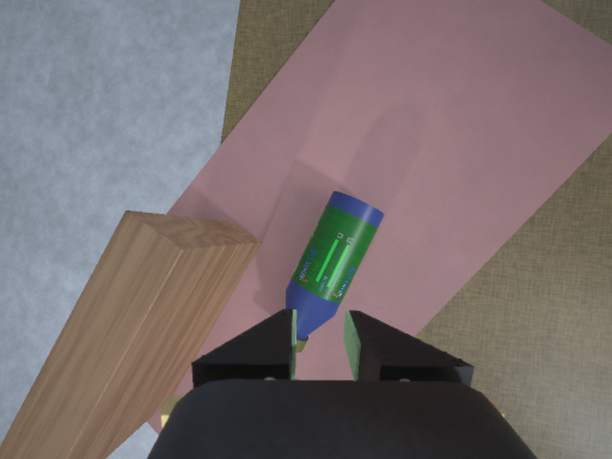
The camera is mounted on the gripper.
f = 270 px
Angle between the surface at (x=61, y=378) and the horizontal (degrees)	0°
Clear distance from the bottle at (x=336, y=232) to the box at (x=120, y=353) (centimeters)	5.3 cm
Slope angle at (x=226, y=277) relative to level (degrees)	90°
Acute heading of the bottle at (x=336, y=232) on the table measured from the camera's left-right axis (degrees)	64°
